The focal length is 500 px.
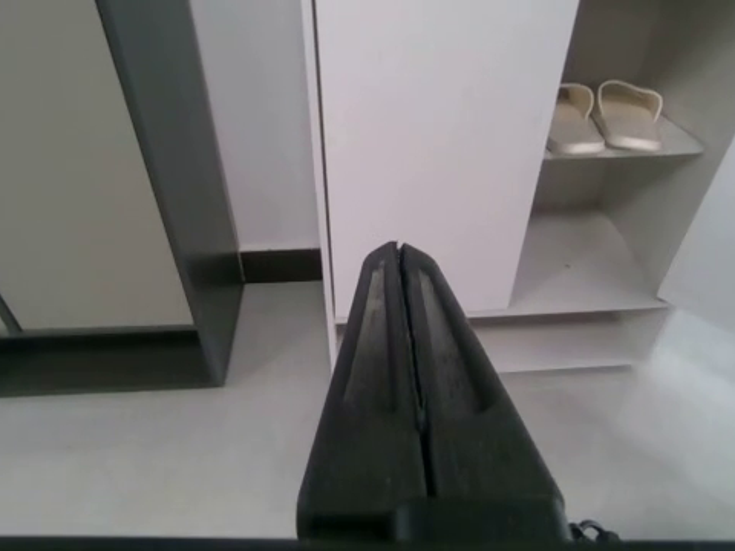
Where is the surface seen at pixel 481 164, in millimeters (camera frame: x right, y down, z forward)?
(119, -116, 522)

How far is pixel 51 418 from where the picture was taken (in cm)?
67.9

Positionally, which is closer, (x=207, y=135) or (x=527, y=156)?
(x=527, y=156)

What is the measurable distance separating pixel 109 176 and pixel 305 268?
16.88 inches

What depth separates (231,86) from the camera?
706 mm

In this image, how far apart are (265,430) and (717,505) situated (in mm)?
570

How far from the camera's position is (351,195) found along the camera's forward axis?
540 mm

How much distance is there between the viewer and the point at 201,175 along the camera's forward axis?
673mm

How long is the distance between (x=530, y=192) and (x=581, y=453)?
0.356 meters

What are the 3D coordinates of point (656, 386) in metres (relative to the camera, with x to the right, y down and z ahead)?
(0.420, 0.162, 0.722)

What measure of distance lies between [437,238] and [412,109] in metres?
0.156

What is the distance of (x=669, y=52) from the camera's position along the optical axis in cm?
64.4

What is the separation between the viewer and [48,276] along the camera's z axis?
57.7 cm

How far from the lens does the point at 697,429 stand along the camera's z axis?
674 millimetres

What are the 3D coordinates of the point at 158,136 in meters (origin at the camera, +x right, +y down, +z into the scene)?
(-0.220, -0.146, 0.521)

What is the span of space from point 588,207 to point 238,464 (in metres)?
0.665

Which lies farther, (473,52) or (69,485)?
(69,485)

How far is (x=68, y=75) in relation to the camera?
1.461 feet

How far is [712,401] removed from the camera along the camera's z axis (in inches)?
27.69

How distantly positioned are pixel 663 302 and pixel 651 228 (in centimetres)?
10.3

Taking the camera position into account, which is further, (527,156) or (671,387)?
(671,387)
